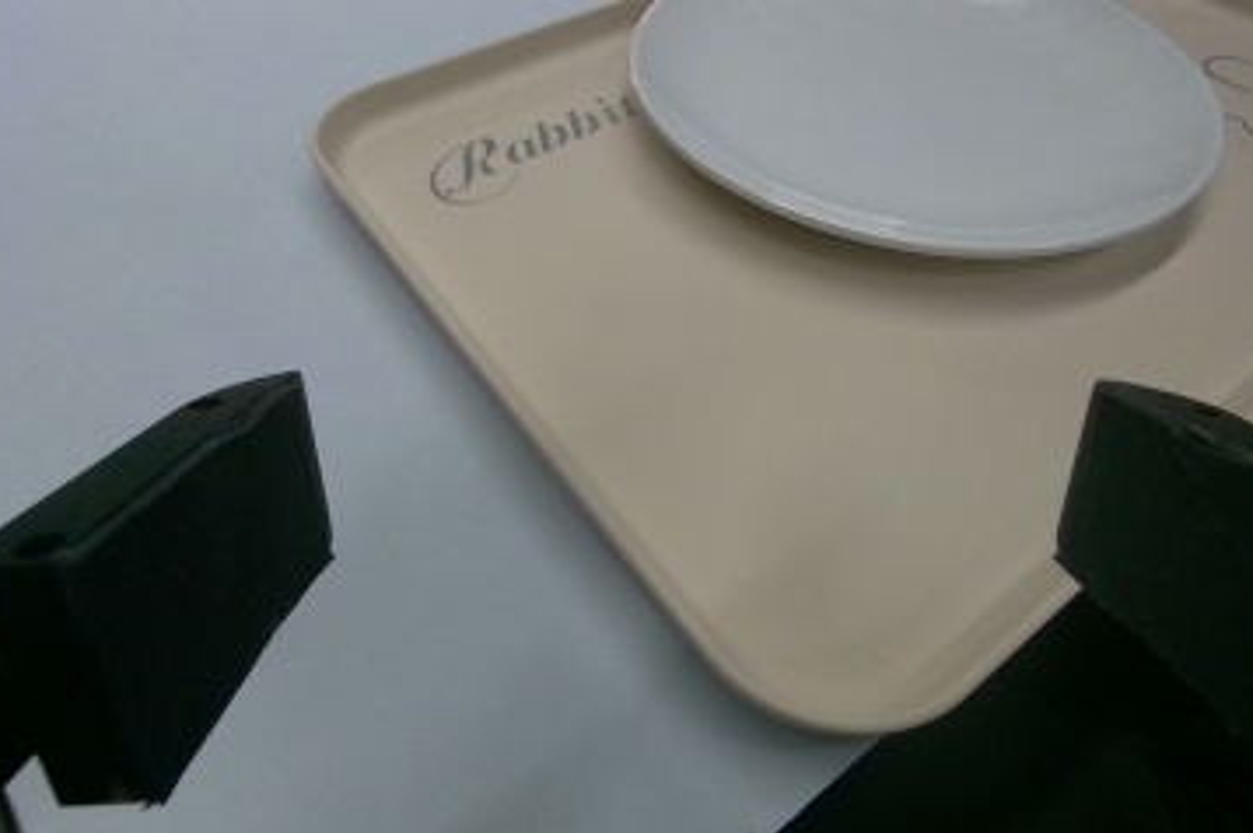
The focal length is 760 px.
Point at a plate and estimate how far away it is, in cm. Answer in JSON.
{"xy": [922, 106], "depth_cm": 28.3}
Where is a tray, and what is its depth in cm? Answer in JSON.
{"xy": [600, 390], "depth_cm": 20.1}
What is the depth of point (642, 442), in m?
0.191
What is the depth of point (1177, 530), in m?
0.077
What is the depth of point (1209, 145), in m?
0.246
